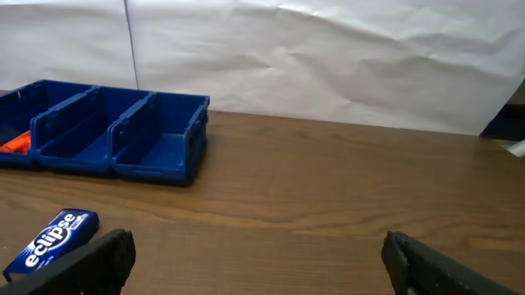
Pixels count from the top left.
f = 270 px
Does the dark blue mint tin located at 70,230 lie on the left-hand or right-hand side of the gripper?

Left.

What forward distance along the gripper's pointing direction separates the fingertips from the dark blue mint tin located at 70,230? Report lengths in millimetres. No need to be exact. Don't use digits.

One hundred sixteen millimetres.

